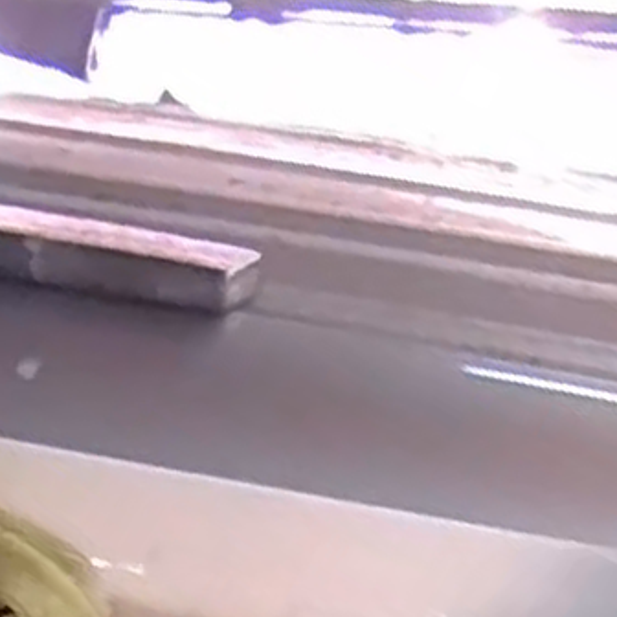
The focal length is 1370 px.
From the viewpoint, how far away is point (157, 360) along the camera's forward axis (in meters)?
0.467

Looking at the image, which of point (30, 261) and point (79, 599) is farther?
point (30, 261)

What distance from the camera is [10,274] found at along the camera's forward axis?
1.556 feet

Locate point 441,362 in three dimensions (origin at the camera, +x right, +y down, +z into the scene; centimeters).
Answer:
(4.7, 2.0, 49.7)

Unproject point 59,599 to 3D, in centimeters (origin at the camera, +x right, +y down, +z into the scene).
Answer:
(-5.7, 6.6, 30.6)

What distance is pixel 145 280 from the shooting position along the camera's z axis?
0.482m

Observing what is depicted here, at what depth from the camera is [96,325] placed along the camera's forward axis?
1.541 feet

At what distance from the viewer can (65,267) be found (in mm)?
475

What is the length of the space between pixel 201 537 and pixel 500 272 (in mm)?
252

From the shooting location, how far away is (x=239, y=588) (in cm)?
31.3

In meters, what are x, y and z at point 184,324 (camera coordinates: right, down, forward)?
(-0.043, 0.005, 0.481)

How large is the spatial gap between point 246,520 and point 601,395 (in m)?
0.204

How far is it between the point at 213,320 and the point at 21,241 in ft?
0.241

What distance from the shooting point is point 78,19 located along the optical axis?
2429mm

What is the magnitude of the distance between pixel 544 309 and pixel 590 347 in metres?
0.024

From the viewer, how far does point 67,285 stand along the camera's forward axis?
1.557 feet

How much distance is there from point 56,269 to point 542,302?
0.603 feet

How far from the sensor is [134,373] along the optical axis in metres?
0.462

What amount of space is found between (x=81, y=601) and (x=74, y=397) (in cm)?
15.2
